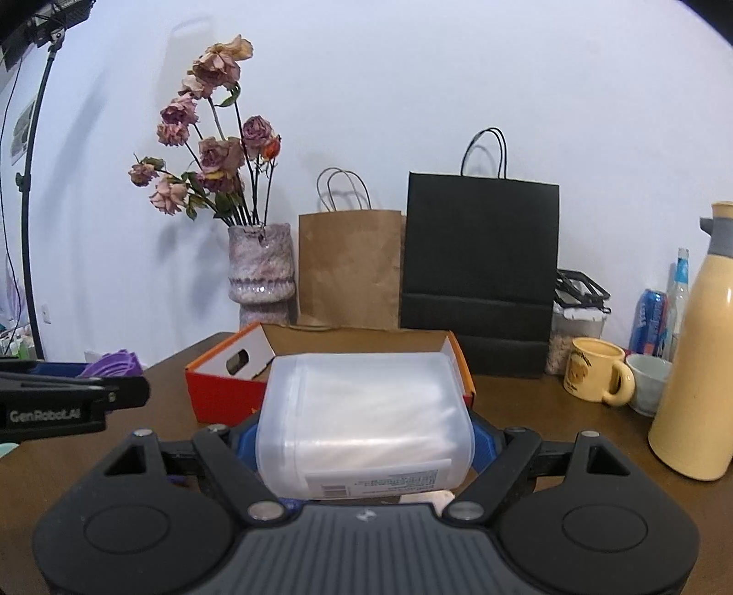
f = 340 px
How much distance separates the camera from the yellow mug @ <595, 377> (centimetres)?

approximately 42.6cm

Could you tell me how far apart the cap @ <112, 363> and the yellow mug @ <595, 377> really are (centimetres)?

approximately 57.0cm

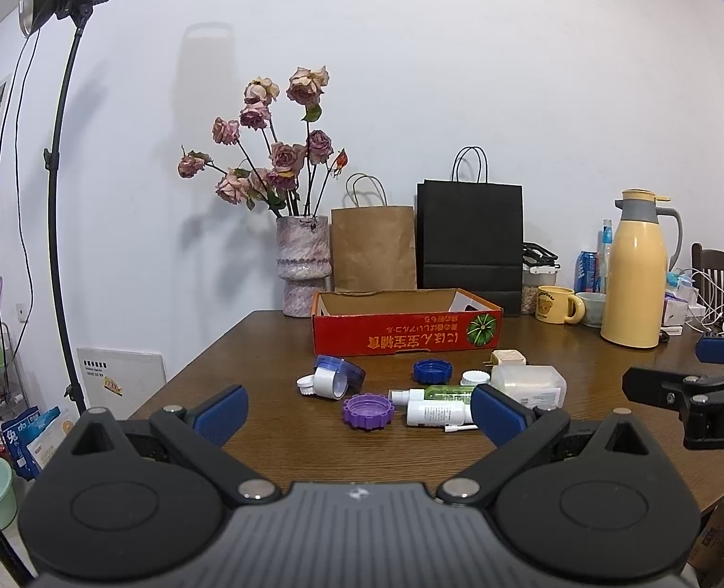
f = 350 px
How much distance separates the camera from the purple cap @ <367, 410> (centimetres)?

approximately 35.3cm

Could you tell me how far apart the surface at <284, 231> and the purple cap @ <367, 410> really are (centimetres)?

approximately 53.9cm

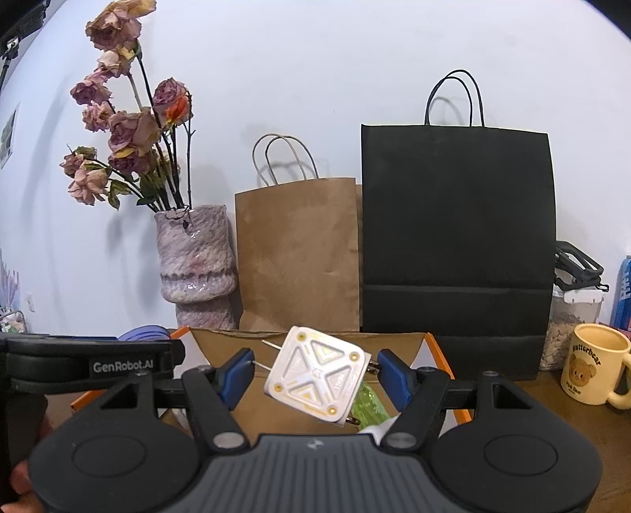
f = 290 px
How much distance separates the camera from the box @ <434, 347> (centimetres)?

approximately 29.5cm

Could you tell me how far apart the box @ <434, 347> and the surface at <172, 259> really are (centimetres)?

approximately 38.1cm

